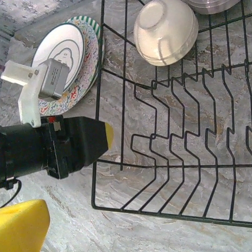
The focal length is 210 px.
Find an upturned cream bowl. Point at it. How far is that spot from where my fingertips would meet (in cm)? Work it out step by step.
Where the fingertips would meet: at (151, 207), depth ~ 9.3 cm
Upturned cream bowl: at (165, 31), depth ~ 32.1 cm
Ahead = object depth - fingertip depth = 32.1 - 9.3 = 22.8 cm
Right of the fingertips ~ 2.5 cm
Down from the fingertips ~ -18.5 cm
Total distance = sqrt(ahead**2 + right**2 + down**2) = sqrt(22.8**2 + 2.5**2 + (-18.5)**2) = 29.5 cm
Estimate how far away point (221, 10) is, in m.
0.34
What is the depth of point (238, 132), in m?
0.32
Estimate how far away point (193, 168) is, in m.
0.34
